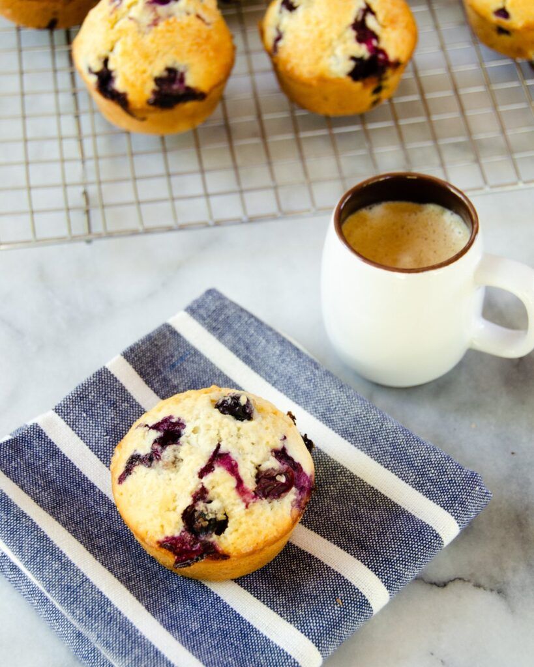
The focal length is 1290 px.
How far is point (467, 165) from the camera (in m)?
0.684
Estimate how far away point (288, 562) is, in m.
0.521
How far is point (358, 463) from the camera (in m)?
0.546
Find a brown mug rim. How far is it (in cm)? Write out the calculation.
Position in the image: (410, 176)
Endpoints: (334, 213), (478, 225)
Size in the image = sqrt((478 - 334)^2 + (225 - 213)^2) = 144 px
True size: about 6.1 cm
Distance = focal length * true size / size in the image = 1290 * 6.1 / 144 = 54.6 cm
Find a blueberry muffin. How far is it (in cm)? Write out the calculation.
Position in the image: (213, 482)
Endpoints: (115, 498), (313, 466)
Size in the image = sqrt((313 - 115)^2 + (498 - 466)^2) = 201 px
True size: about 7.7 cm
Distance = focal length * true size / size in the image = 1290 * 7.7 / 201 = 49.4 cm
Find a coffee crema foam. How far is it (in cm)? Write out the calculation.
Position in the image: (405, 233)
Endpoints: (343, 230), (469, 236)
Size in the image = sqrt((469 - 343)^2 + (236 - 230)^2) = 126 px
True size: about 5.5 cm
Distance = focal length * true size / size in the image = 1290 * 5.5 / 126 = 56.3 cm
